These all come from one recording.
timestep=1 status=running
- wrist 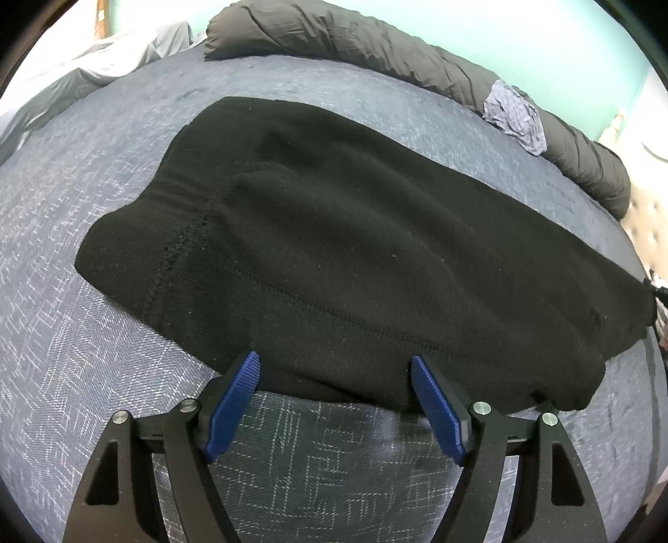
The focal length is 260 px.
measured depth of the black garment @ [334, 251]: 129 mm
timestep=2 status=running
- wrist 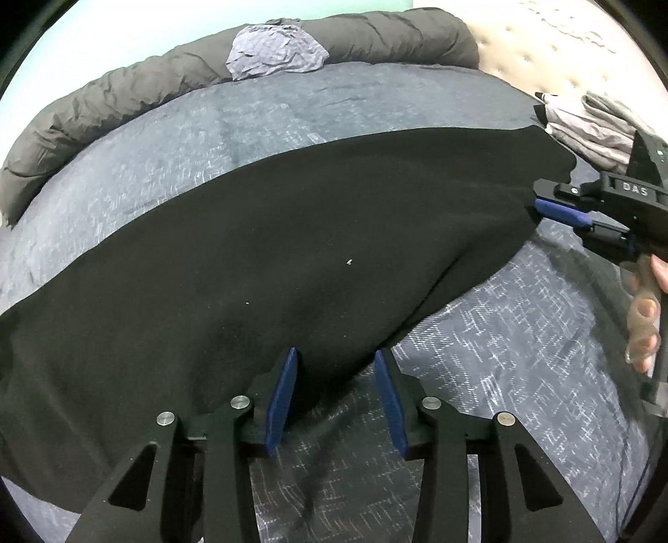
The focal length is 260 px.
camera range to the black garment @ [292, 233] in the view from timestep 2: 160 mm
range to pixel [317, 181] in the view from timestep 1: 158 mm
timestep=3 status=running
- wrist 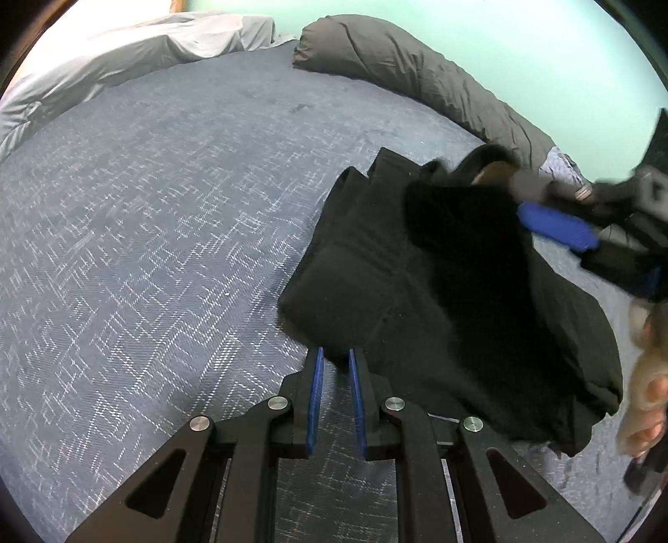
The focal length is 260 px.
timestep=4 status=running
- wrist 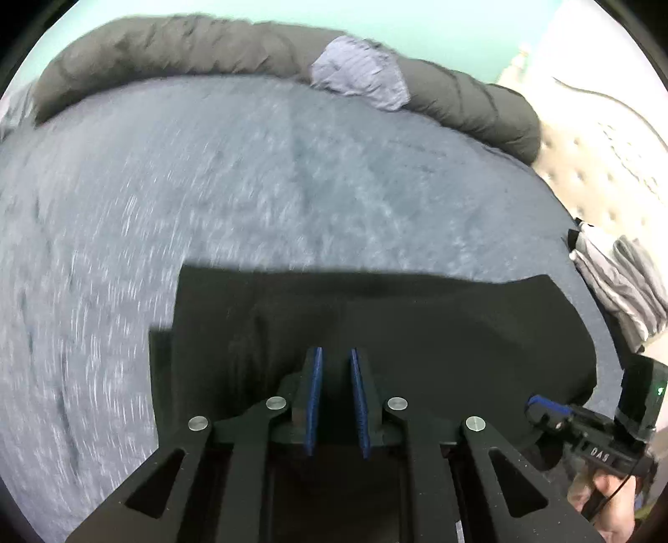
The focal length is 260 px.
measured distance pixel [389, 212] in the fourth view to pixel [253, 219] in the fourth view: 157 mm
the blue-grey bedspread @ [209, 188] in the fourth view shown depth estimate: 229 mm
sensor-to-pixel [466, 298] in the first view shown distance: 138 mm
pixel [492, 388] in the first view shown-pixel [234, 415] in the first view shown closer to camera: Pixel [234, 415] in the first view shown
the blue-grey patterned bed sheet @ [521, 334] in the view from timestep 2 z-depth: 150 mm
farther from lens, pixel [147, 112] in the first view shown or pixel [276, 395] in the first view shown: Pixel [147, 112] in the first view shown
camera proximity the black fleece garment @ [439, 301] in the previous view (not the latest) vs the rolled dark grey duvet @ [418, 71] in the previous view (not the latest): The black fleece garment
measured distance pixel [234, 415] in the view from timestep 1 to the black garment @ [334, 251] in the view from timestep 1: 89 mm
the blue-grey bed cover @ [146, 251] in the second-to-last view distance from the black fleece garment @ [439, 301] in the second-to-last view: 194 mm
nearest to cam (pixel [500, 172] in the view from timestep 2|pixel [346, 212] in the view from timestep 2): Pixel [346, 212] in the view from timestep 2
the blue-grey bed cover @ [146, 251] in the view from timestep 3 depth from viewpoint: 128 mm
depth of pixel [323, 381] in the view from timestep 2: 127 mm
